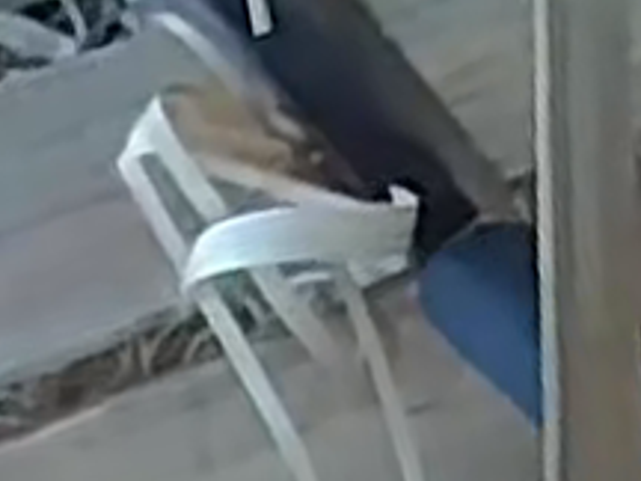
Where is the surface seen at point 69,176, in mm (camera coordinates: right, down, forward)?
(-59, -15, 512)

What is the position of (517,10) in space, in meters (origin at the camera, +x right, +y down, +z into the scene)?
(0.050, -0.058, 0.552)

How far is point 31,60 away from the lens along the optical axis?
544mm

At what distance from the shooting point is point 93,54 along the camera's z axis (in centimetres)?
54.3

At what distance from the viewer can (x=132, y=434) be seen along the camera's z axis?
19.60 inches

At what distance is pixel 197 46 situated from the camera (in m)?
0.54

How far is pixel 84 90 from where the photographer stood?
1.752 ft

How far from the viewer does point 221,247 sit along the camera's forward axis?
1.507 feet

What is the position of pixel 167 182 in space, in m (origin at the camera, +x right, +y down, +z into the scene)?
(-0.033, -0.013, 0.477)

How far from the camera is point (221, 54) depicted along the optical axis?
1.765ft

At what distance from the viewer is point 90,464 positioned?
19.71 inches

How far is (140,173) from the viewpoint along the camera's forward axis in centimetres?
47.9
